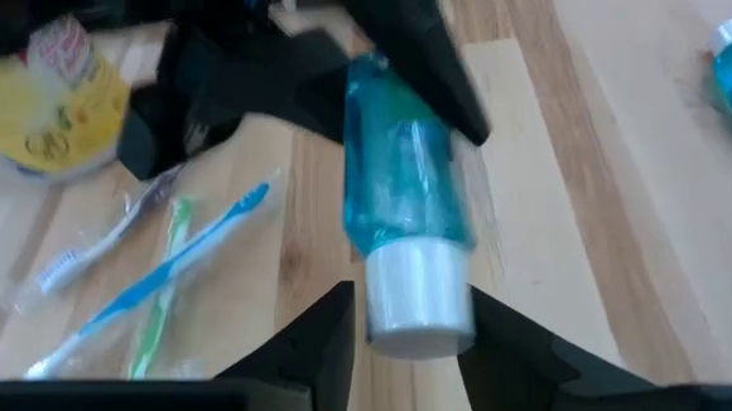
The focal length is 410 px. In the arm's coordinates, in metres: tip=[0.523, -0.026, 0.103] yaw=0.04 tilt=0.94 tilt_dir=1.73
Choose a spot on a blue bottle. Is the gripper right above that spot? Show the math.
Blue bottle: pixel (408, 231)
Spot straight below the gripper: (404, 297)
Error right in the image ≈ 0.002 m
Error up in the image ≈ 0.007 m
Image right, in the arm's axes = (cos(yaw), sin(yaw)) = (cos(0.04), sin(0.04)) = (0.999, 0.040)
Image up, in the arm's axes = (-sin(yaw), cos(yaw)) = (-0.040, 0.999)
Move = error right × image right + error up × image up = 0.002 × (0.999, 0.040) + 0.007 × (-0.040, 0.999) = (0.002, 0.007) m
Goal = tip + move = (0.523, -0.026) + (0.002, 0.007) = (0.525, -0.019) m
Length of the move = √(0.002² + 0.007²) = 0.007 m
Lined up (within 0.02 m)? 0.007 < 0.02, so yes
